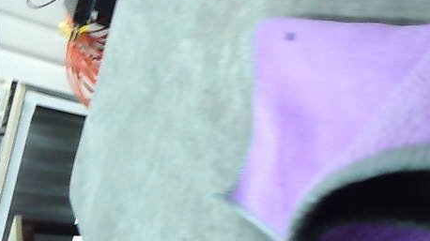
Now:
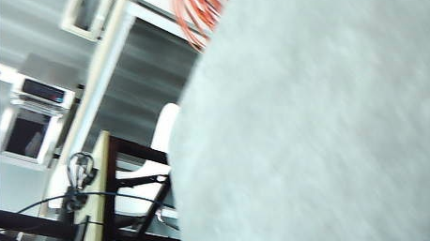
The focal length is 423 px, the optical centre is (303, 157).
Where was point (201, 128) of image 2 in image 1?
[95, 167]
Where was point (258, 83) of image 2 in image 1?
[132, 108]
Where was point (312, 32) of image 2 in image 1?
[163, 52]
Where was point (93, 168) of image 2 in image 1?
out of view
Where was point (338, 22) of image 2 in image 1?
[178, 37]
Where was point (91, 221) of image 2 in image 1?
out of view
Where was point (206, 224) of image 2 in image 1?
out of view
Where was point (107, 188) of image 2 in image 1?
out of view
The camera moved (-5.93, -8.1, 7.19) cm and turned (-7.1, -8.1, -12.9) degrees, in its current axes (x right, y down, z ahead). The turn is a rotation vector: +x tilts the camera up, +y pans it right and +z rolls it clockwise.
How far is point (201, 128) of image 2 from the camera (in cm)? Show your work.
Match in image 1: (95, 167)
Lens distortion: small
With the camera's turn undone = (95, 167) rotated by (7.1, 8.1, 12.9) degrees = (171, 77)
Parallax in y = 77 − 128 = -51 px
Pixels from centre = 77 − 157 = -80 px
Depth = (focal length × move down − pixels from centre × move ahead) ÷ parallax = (423 × (-8.1) − (-80) × 7.19) ÷ (-51) = (-3426.3 − (-575.2)) ÷ (-51) = -2851.1 ÷ (-51) = 55.9 cm
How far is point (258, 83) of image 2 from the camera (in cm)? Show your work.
Match in image 1: (132, 108)
Lens distortion: small
With the camera's turn undone = (132, 108) rotated by (7.1, 8.1, 12.9) degrees = (215, 27)
Parallax in y = 27 − 83 = -56 px
Pixels from centre = 27 − 157 = -130 px
Depth = (focal length × move down − pixels from centre × move ahead) ÷ parallax = (423 × (-8.1) − (-130) × 7.19) ÷ (-56) = (-3426.3 − (-934.7)) ÷ (-56) = -2491.6 ÷ (-56) = 44.5 cm
